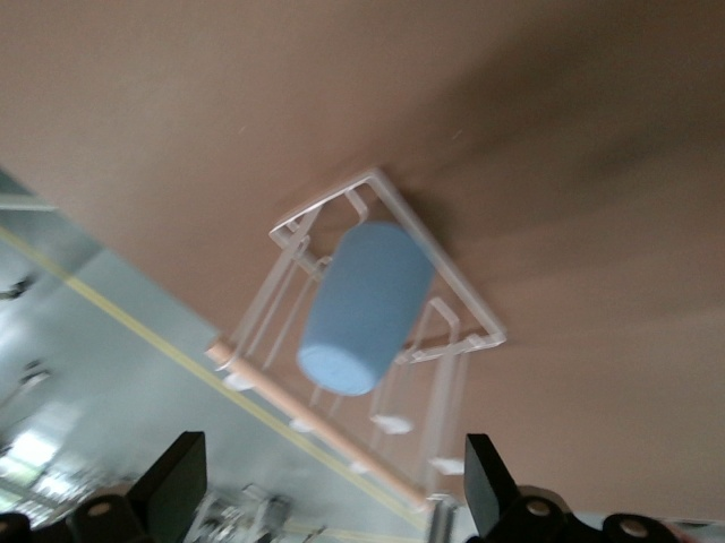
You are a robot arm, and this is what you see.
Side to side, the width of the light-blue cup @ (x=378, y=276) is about 7.2 cm.
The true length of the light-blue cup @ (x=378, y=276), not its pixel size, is 13.3 cm.
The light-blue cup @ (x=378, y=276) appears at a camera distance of 31.2 cm.
